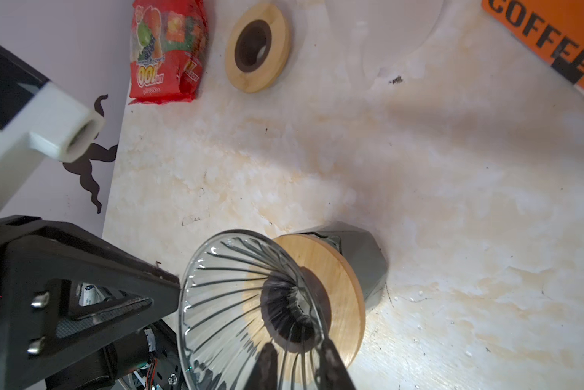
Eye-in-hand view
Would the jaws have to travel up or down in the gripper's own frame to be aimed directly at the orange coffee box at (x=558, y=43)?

It's up in the gripper's frame.

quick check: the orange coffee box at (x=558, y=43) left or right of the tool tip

Right, no doubt.

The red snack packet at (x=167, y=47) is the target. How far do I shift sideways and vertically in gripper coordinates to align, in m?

Move 0.188 metres left and 0.117 metres up.

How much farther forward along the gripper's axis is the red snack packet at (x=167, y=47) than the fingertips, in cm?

Around 38.4 centimetres forward.

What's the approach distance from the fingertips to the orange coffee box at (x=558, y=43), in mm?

About 143 millimetres.

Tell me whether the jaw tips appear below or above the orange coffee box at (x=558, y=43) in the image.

The jaw tips appear below the orange coffee box at (x=558, y=43) in the image.

